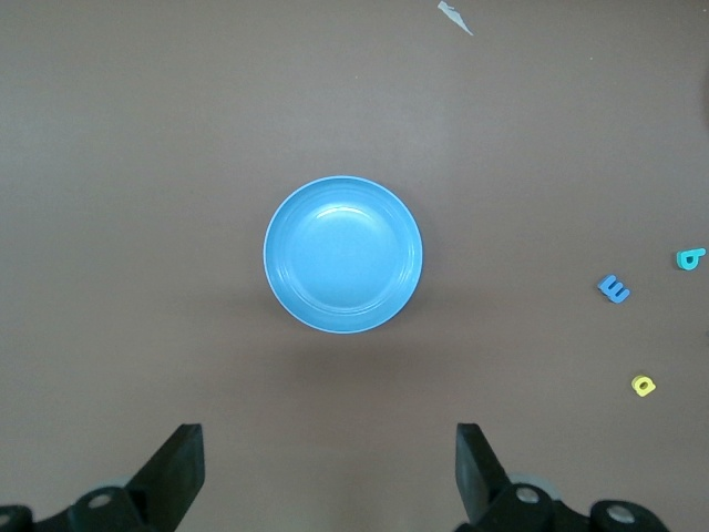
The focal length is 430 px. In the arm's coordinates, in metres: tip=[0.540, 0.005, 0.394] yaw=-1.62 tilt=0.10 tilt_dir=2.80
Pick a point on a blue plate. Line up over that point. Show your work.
Blue plate: pixel (343, 249)
Going straight down, the gripper lands at: (358, 262)
Offset right in the picture ≈ -0.019 m
Offset up in the picture ≈ 0.016 m
Picture right, in the arm's axes = (cos(yaw), sin(yaw)) = (cos(-1.62), sin(-1.62)) = (-0.049, -0.999)
Picture up, in the arm's axes = (-sin(yaw), cos(yaw)) = (0.999, -0.049)
Move = offset right × picture right + offset up × picture up = -0.019 × (-0.049, -0.999) + 0.016 × (0.999, -0.049) = (0.017, 0.018) m
Goal = tip + move = (0.540, 0.005) + (0.017, 0.018) = (0.557, 0.023) m
Distance to move = √(0.017² + 0.018²) = 0.025 m
Lined up already (within 0.02 m)? 0.025 ≥ 0.02, so no
